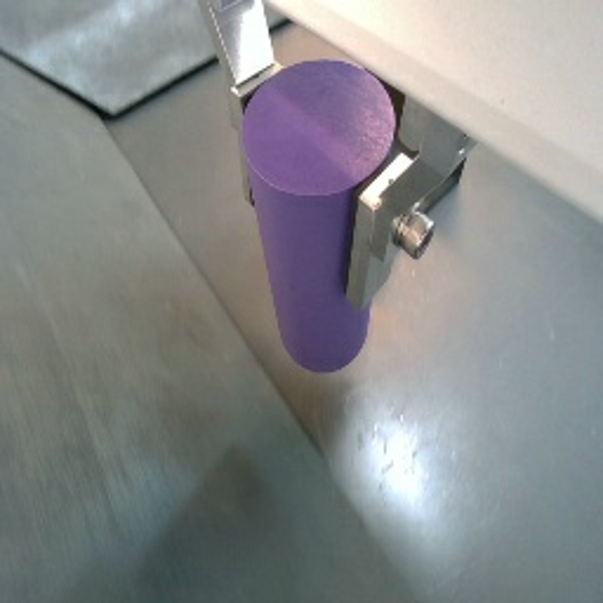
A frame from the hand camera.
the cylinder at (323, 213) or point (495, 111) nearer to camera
The closer one is point (495, 111).
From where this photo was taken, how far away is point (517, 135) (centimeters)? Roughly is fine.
I'd estimate 6 centimeters.
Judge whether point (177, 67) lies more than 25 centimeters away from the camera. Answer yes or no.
yes
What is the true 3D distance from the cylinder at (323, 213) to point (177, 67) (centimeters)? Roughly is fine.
That's roughly 39 centimeters.
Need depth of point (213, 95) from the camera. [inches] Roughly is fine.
Looks like 16 inches.
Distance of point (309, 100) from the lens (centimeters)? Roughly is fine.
The depth is 13 centimeters.
